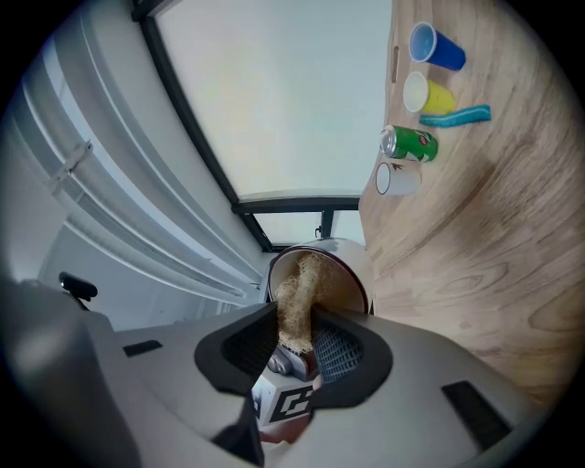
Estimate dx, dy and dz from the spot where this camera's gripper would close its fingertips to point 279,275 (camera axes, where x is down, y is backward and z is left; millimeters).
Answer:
(-17, -11, 5)

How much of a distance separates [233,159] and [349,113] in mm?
836

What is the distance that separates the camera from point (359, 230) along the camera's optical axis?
4.757 feet

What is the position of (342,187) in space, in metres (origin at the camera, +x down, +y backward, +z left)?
(-0.380, -1.057, -0.395)

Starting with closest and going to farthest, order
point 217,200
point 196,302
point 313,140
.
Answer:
point 313,140 < point 217,200 < point 196,302

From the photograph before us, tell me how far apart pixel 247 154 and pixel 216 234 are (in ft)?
2.513

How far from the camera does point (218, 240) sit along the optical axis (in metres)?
1.304

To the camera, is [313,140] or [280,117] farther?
[313,140]

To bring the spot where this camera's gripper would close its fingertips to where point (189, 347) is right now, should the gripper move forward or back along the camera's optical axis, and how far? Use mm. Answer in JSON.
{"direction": "back", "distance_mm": 68}

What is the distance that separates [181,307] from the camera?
181.0cm

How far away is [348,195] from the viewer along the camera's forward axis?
3.568 ft

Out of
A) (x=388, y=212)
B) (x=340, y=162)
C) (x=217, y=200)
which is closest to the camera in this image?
(x=388, y=212)

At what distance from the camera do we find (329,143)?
0.766 m

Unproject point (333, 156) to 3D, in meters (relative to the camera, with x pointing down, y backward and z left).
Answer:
(-0.524, -0.840, -0.266)

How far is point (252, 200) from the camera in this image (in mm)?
1251

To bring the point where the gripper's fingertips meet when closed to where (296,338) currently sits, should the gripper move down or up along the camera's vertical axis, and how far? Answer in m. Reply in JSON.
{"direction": "down", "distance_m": 0.033}

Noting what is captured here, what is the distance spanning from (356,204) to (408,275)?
0.835 m

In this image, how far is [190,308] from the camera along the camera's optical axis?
199.8cm

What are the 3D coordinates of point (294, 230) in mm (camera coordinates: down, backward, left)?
(-44, -1603, -15)

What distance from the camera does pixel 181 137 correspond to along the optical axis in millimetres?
620

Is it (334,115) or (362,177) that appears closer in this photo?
(334,115)

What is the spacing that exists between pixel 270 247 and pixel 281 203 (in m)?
0.938

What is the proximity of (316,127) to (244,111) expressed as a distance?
0.435 meters

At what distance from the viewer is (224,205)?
45.32 inches

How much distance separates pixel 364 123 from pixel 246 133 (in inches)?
28.36

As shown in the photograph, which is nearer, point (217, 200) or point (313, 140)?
point (313, 140)

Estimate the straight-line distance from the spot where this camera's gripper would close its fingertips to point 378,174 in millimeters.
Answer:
358
